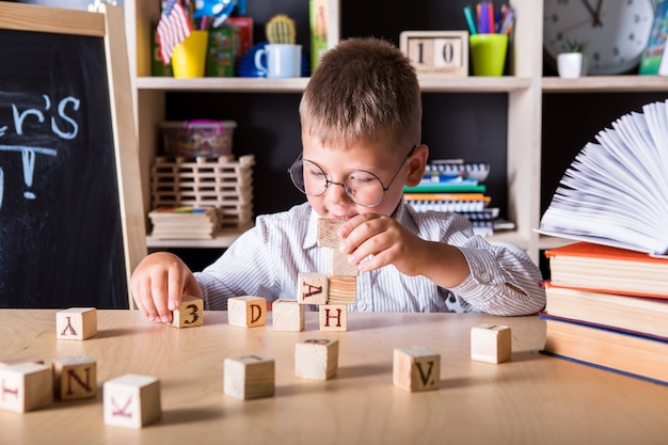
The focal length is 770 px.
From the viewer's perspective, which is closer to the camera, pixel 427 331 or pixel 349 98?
pixel 427 331

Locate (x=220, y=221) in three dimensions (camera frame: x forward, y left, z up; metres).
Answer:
(2.50, 0.37, 0.00)

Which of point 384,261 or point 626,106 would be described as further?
point 626,106

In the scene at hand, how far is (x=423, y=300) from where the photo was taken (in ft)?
5.16

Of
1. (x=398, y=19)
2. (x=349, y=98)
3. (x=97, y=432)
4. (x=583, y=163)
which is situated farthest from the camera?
(x=398, y=19)

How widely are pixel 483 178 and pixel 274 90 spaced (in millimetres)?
736

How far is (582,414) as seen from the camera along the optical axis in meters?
0.73

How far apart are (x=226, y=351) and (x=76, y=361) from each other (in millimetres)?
217

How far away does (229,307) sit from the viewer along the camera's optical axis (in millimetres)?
1089

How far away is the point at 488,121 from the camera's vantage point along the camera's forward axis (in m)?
2.73

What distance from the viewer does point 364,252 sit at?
1.06 metres

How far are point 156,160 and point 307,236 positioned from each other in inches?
41.2

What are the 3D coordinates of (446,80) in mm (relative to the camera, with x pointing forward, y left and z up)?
(2369, -348, 439)

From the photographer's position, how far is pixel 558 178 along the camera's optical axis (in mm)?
2740

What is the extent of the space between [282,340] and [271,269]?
0.62 metres

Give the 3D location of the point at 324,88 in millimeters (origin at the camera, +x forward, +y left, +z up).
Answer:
(1462, 17, 257)

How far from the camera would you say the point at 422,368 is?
790 mm

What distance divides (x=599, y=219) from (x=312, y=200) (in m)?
0.60

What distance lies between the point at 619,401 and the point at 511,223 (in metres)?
1.80

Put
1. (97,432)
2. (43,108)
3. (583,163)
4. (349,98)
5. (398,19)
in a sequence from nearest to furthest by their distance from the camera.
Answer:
(97,432) → (583,163) → (349,98) → (43,108) → (398,19)

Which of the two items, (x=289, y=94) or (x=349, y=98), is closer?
(x=349, y=98)

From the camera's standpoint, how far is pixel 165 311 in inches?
43.8

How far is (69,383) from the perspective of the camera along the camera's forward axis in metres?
0.76
